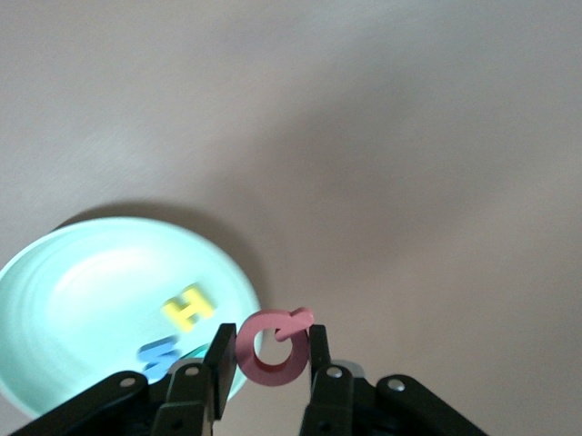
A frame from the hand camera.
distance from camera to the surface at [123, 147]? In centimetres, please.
Approximately 25.3 centimetres.
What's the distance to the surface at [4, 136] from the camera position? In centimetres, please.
Maybe 23.7 centimetres.
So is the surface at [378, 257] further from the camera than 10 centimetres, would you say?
yes
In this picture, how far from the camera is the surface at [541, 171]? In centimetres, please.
That's 32.4 centimetres.
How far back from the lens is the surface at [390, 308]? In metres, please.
It's 0.341 metres away.
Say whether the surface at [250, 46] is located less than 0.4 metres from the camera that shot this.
yes
